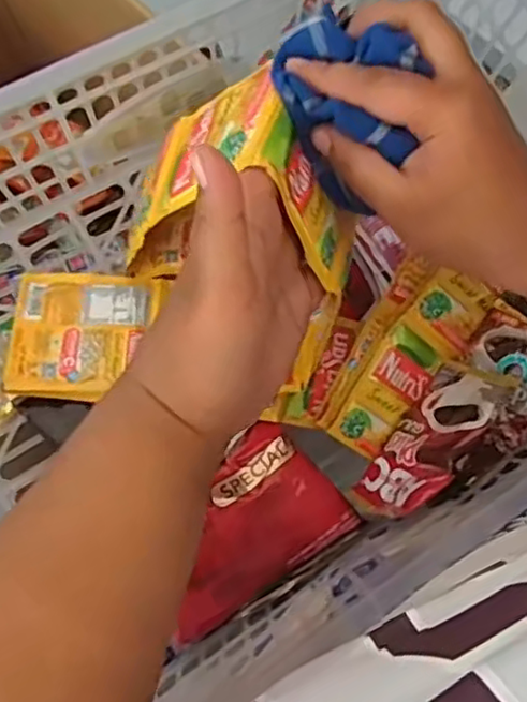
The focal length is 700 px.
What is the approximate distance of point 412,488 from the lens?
38.0 centimetres

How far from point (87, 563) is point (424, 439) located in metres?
0.209

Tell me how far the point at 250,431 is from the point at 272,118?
19.8 cm

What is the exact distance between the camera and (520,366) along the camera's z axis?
40.9 cm

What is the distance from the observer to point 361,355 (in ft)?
1.429

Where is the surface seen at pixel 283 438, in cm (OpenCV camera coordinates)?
(1.3, 5.3, 43.3)

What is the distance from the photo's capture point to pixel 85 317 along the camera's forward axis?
0.431m

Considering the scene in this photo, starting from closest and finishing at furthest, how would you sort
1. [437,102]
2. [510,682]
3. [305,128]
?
[510,682] → [437,102] → [305,128]

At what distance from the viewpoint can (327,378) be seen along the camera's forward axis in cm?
44.8

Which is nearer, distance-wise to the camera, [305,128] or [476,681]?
[476,681]

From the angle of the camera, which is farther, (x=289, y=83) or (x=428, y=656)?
(x=289, y=83)

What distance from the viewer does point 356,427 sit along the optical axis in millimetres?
426

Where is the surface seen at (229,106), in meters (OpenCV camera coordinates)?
(-0.016, -0.121, 0.340)

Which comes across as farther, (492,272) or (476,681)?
(492,272)

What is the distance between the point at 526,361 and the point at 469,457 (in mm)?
69

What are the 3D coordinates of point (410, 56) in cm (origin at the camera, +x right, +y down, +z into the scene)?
(6.5, -13.0, 29.7)

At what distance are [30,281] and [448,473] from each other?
0.272 m

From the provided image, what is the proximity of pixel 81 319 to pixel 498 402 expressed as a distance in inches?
9.76

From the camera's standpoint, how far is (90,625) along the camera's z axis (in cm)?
25.1

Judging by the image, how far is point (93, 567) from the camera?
25.8 cm

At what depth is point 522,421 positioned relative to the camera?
1.326 feet

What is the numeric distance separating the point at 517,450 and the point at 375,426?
8.7 cm

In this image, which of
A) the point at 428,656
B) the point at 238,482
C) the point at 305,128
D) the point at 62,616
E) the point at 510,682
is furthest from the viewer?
the point at 238,482
